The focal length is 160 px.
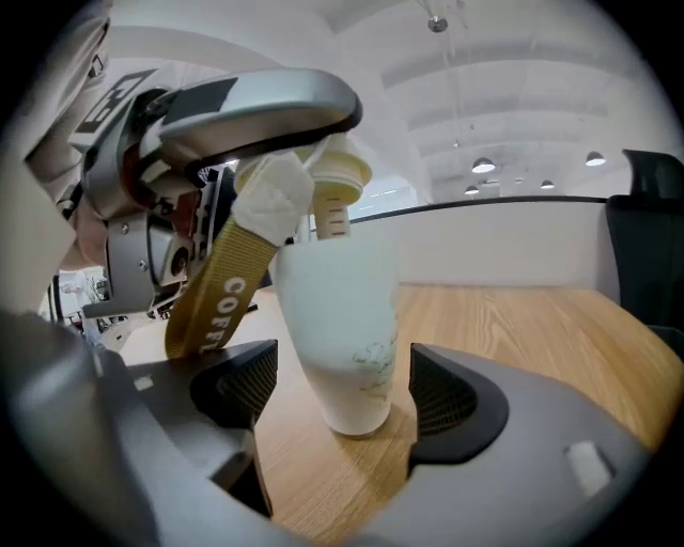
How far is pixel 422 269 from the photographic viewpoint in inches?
20.11

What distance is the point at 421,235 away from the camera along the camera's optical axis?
49.2cm

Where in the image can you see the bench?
[514,319]

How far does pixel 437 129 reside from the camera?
308.0cm

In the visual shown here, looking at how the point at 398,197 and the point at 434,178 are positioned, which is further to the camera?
the point at 434,178

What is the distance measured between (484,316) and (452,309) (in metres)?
0.071

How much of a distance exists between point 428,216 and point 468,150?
6.186m

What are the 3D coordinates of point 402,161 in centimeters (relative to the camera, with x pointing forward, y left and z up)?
(292.2, -129.2, 223.7)

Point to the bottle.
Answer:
[343,311]

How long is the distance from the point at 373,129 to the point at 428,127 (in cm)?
287.5

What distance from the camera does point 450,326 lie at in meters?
0.255

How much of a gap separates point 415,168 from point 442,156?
1559 millimetres

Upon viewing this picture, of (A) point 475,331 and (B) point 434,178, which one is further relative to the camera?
(B) point 434,178

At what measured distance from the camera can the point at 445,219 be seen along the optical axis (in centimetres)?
43.6

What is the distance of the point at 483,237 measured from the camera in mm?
375

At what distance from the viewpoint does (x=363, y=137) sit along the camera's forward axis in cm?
164.7

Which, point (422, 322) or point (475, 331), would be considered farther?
point (422, 322)

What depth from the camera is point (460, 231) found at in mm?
416

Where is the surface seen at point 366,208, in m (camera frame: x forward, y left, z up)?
(5.738, -0.927, 2.193)
